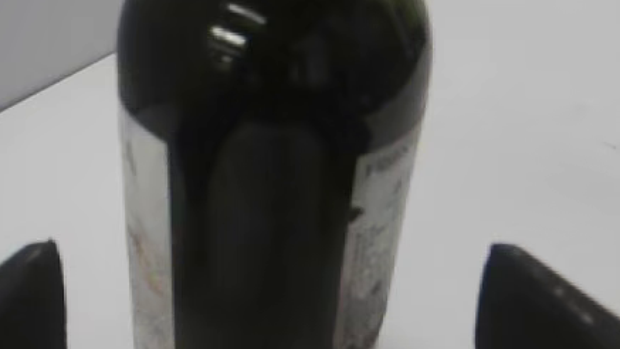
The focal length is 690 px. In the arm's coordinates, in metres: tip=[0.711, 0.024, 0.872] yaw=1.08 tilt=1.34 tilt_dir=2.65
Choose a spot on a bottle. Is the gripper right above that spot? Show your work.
Bottle: at (275, 46)
Where the gripper would land: (269, 298)
Gap right in the picture ≈ -0.002 m
Gap up in the picture ≈ 0.010 m
Picture right, in the arm's axes = (cos(yaw), sin(yaw)) = (cos(1.08), sin(1.08)) = (0.471, 0.882)
Picture up, in the arm's axes = (-sin(yaw), cos(yaw)) = (-0.882, 0.471)
Move = gap right * picture right + gap up * picture up = -0.002 * (0.471, 0.882) + 0.010 * (-0.882, 0.471) = (-0.010, 0.003) m
Target = tip + move = (0.711, 0.024) + (-0.010, 0.003) = (0.701, 0.027) m
Length of the move = sqrt((-0.010)^2 + 0.003^2) = 0.010 m
Lined up (within 0.02 m)? 0.010 < 0.02, so yes
